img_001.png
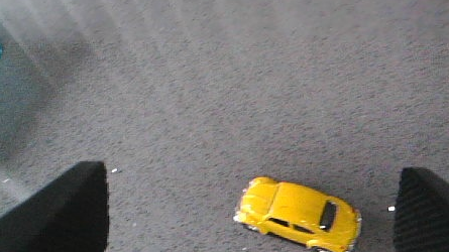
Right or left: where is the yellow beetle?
right
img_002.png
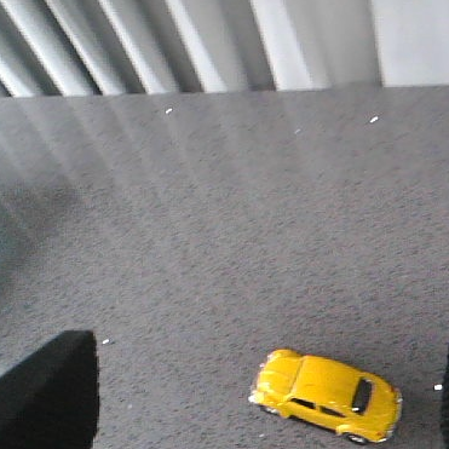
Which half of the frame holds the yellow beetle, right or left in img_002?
right
